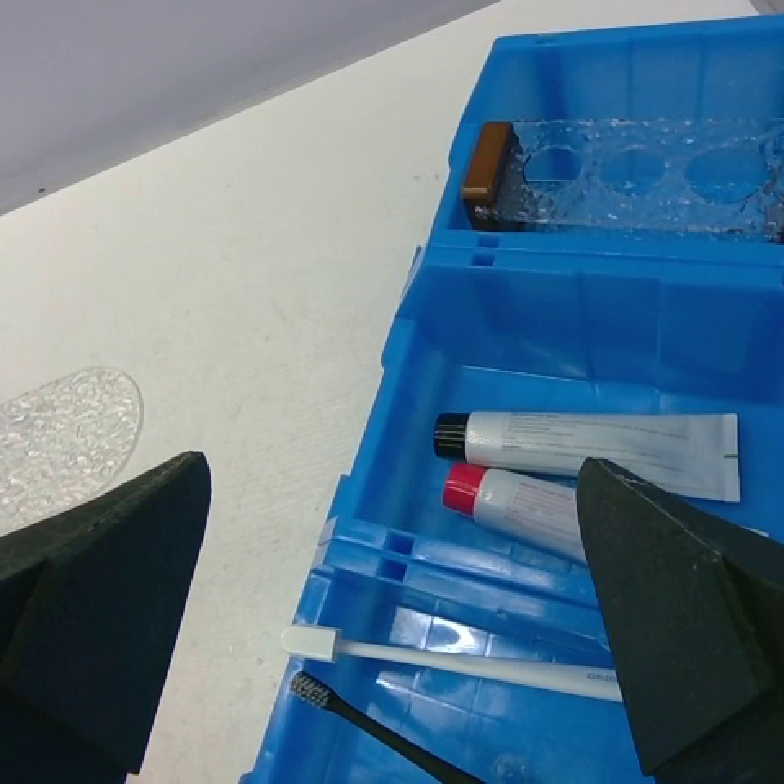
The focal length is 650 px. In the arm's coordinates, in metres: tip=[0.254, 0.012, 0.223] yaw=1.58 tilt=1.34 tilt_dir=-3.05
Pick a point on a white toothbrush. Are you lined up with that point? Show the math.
White toothbrush: pixel (317, 644)
Spot straight below the gripper: (494, 565)
Offset right in the picture ≈ -0.092 m
Offset up in the picture ≈ -0.023 m
Picture right, in the arm's axes = (cos(yaw), sin(yaw)) = (cos(1.58), sin(1.58)) = (-0.009, 1.000)
Picture up, in the arm's axes = (-sin(yaw), cos(yaw)) = (-1.000, -0.009)
Move = offset right * picture right + offset up * picture up = -0.092 * (-0.009, 1.000) + (-0.023) * (-1.000, -0.009) = (0.024, -0.092) m
Target = tip + move = (0.254, 0.012) + (0.024, -0.092) = (0.278, -0.080) m
Length of the move = sqrt(0.024^2 + (-0.092)^2) = 0.095 m
Lined up (within 0.02 m)? 0.095 >= 0.02, so no
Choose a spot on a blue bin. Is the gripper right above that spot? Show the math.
Blue bin: pixel (783, 335)
Spot straight below the gripper: (494, 565)
Offset right in the picture ≈ 0.131 m
Offset up in the picture ≈ 0.101 m
Picture right, in the arm's axes = (cos(yaw), sin(yaw)) = (cos(1.58), sin(1.58)) = (-0.009, 1.000)
Picture up, in the arm's axes = (-sin(yaw), cos(yaw)) = (-1.000, -0.009)
Move = offset right * picture right + offset up * picture up = 0.131 * (-0.009, 1.000) + 0.101 * (-1.000, -0.009) = (-0.102, 0.130) m
Target = tip + move = (0.254, 0.012) + (-0.102, 0.130) = (0.152, 0.142) m
Length of the move = sqrt((-0.102)^2 + 0.130^2) = 0.165 m
Lined up (within 0.02 m)? 0.165 >= 0.02, so no
